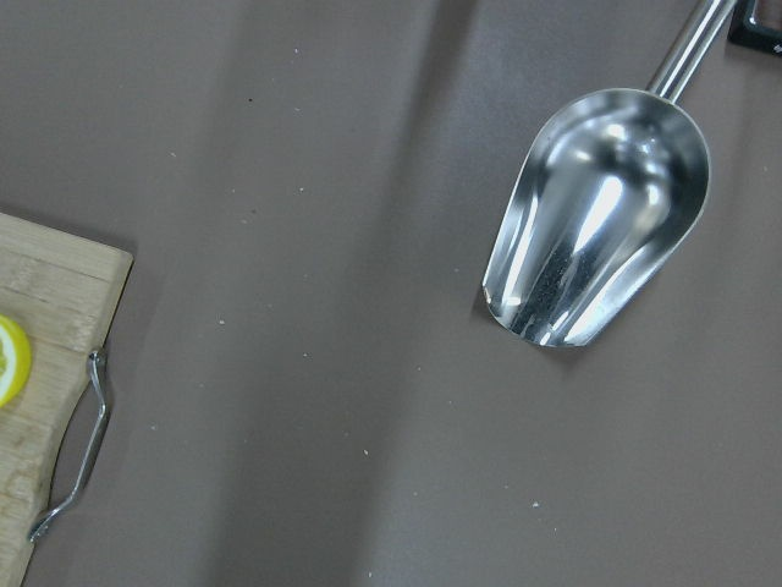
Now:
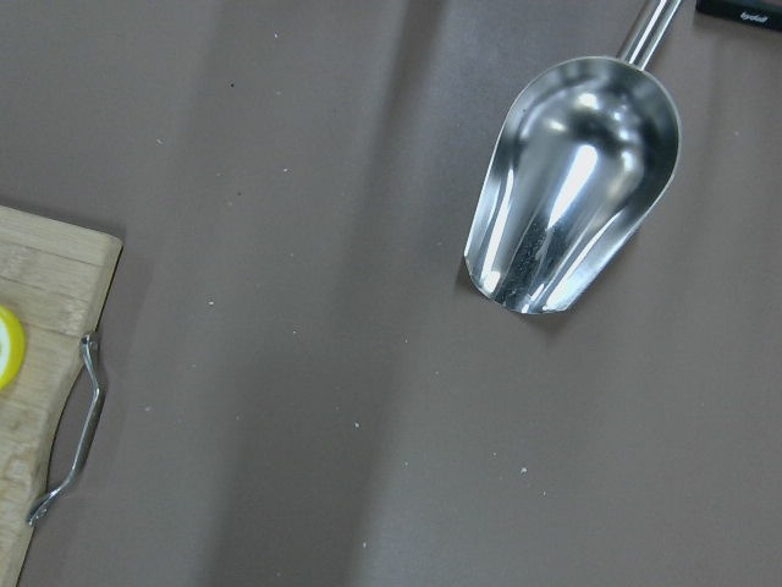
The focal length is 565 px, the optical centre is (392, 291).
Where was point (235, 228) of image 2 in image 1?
[248, 246]
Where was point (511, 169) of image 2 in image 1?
[535, 197]
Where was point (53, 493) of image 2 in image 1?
[55, 510]
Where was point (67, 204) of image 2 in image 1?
[79, 215]
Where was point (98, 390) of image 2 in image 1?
[104, 407]
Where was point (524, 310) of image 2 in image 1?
[543, 341]
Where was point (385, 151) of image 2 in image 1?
[404, 172]
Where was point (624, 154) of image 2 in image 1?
[651, 188]
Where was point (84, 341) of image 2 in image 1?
[92, 357]
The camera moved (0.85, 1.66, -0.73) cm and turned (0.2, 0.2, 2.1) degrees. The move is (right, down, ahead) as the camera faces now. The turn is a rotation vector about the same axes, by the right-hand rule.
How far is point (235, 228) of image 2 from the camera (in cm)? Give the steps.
Match in image 1: (248, 246)
Lens distortion: small
With the camera's turn undone = (248, 246) rotated by (-0.2, -0.2, -2.1) degrees = (244, 253)
Shift in y = 253 - 228 = 25 px
Pixels from centre = 253 - 291 = -38 px
Depth = (focal length * move down - pixels from centre * move ahead) / shift = (565 * 1.66 - (-38) * (-0.73)) / 25 = (937.9 - 27.74) / 25 = 910.16 / 25 = 36.4 cm
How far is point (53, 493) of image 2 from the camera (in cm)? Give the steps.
Match in image 1: (55, 510)
Lens distortion: small
With the camera's turn undone = (55, 510) rotated by (-0.2, -0.2, -2.1) degrees = (60, 525)
Shift in y = 525 - 493 = 32 px
Pixels from centre = 525 - 291 = 234 px
Depth = (focal length * move down - pixels from centre * move ahead) / shift = (565 * 1.66 - 234 * (-0.73)) / 32 = (937.9 - (-170.82)) / 32 = 1108.72 / 32 = 34.6 cm
